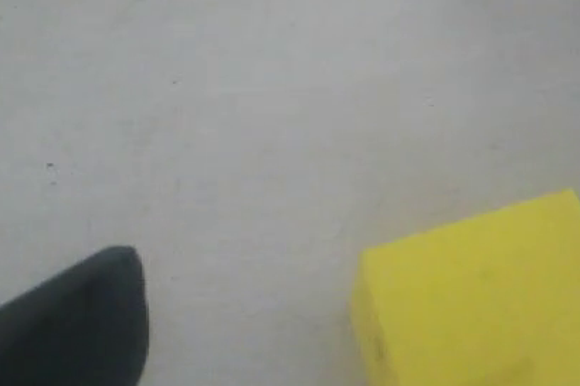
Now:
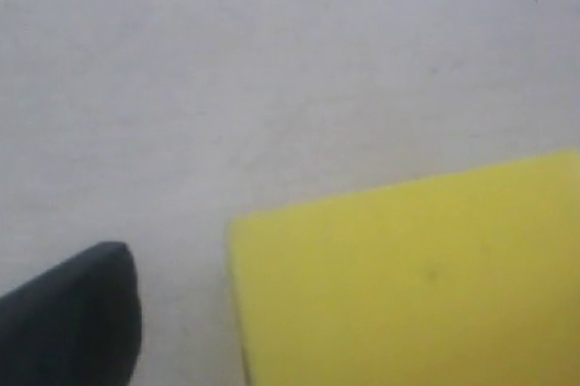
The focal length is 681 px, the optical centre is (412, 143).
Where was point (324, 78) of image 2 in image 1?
[398, 167]
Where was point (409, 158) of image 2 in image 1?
[466, 217]
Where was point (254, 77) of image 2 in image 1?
[350, 171]
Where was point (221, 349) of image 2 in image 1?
[350, 364]
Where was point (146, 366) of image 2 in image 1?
[301, 379]
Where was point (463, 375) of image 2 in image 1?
[514, 334]
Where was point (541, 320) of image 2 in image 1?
[560, 297]
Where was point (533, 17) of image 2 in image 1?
[546, 105]
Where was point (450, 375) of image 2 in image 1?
[506, 334]
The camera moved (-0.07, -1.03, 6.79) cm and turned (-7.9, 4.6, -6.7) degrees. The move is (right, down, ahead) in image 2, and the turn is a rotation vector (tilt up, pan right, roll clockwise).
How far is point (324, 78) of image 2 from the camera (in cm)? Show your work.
Match in image 1: (398, 167)
Lens distortion: small
Without the rotation = (398, 167) rotated by (7.9, -4.6, 6.7) degrees = (346, 68)
Shift in x = 346 − 324 = 22 px
Pixels from centre = 346 − 412 = -66 px
Depth = (focal length × move right − pixels from centre × move ahead) / shift = (681 × (-0.07) − (-66) × 6.79) / 22 = (-47.67 − (-448.14)) / 22 = 400.47 / 22 = 18.2 cm
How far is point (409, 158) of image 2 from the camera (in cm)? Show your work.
Match in image 1: (466, 217)
Lens distortion: small
Without the rotation = (466, 217) rotated by (7.9, -4.6, 6.7) degrees = (408, 125)
Shift in y = 125 − 158 = -33 px
Pixels from centre = 125 − 143 = -18 px
Depth = (focal length × move down − pixels from centre × move ahead) / shift = (681 × (-1.03) − (-18) × 6.79) / (-33) = (-701.43 − (-122.22)) / (-33) = -579.21 / (-33) = 17.6 cm
